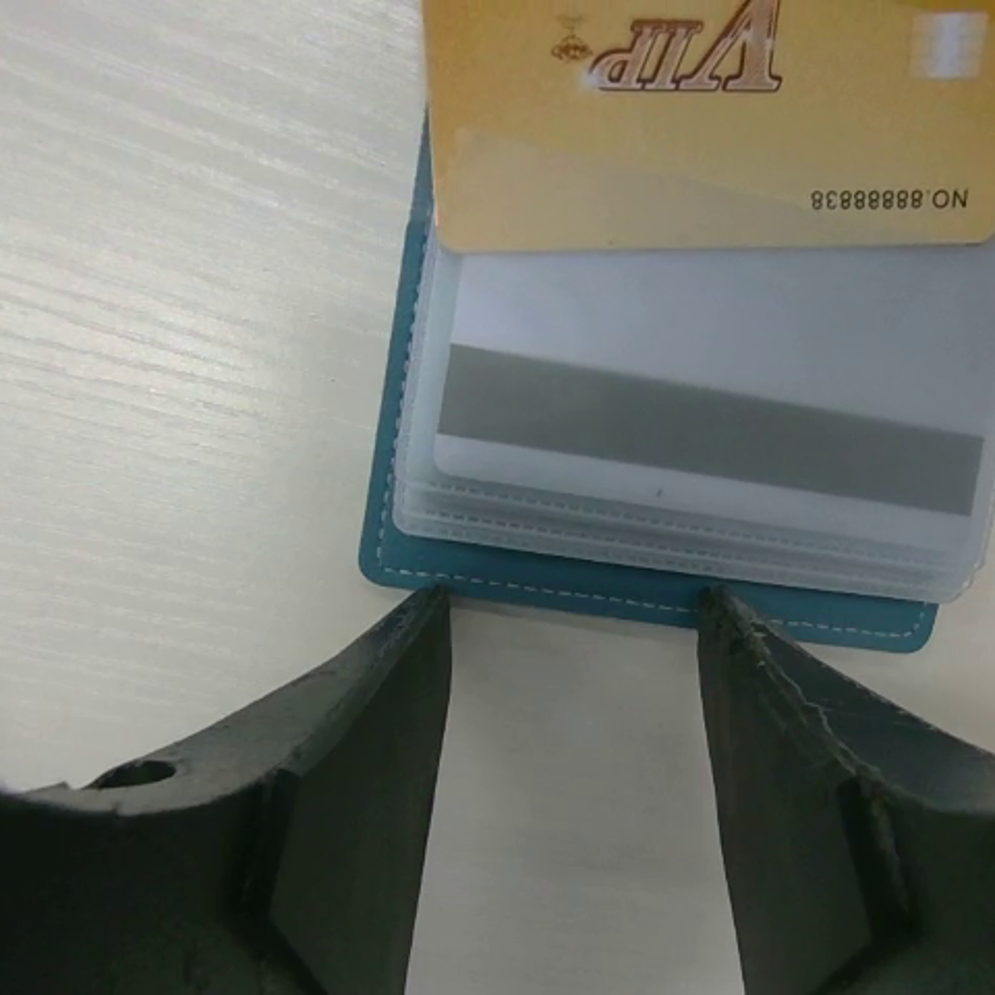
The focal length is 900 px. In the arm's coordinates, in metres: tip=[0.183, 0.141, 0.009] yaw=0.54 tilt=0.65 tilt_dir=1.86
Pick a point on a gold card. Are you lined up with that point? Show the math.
Gold card: pixel (654, 123)
Going straight down, the gripper lands at: (570, 601)
Gap right in the picture ≈ 0.011 m
Gap up in the picture ≈ 0.074 m
Picture right, in the arm's axes = (cos(yaw), sin(yaw)) = (cos(0.54), sin(0.54)) = (0.858, 0.514)
Picture up, in the arm's axes = (-sin(yaw), cos(yaw)) = (-0.514, 0.858)
Move = gap right × picture right + gap up × picture up = 0.011 × (0.858, 0.514) + 0.074 × (-0.514, 0.858) = (-0.029, 0.069) m
New position = tip + move = (0.183, 0.141) + (-0.029, 0.069) = (0.154, 0.210) m
Length of the move = √((-0.029)² + 0.069²) = 0.075 m
Lined up (within 0.02 m)? 0.075 ≥ 0.02, so no
